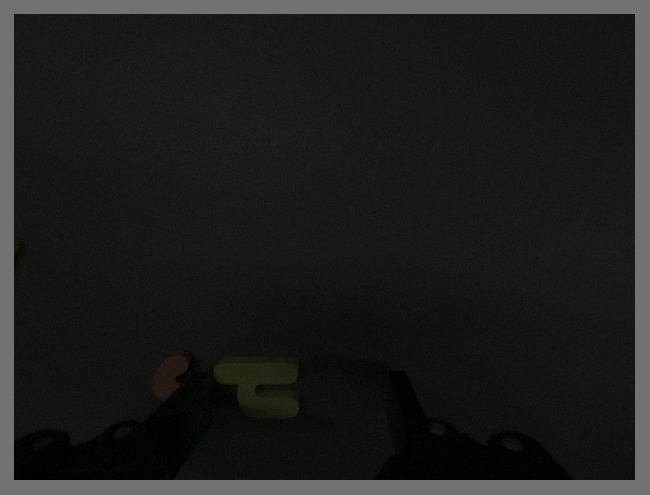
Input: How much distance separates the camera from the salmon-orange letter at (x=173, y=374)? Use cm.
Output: 15.0
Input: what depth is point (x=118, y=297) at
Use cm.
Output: 15.4
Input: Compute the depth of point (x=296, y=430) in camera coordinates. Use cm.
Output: 15.8
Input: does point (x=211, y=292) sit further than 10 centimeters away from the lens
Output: Yes.
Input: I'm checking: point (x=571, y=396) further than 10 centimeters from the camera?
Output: Yes.
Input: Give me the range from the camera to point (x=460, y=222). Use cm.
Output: 15.2
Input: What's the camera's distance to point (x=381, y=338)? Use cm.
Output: 15.5
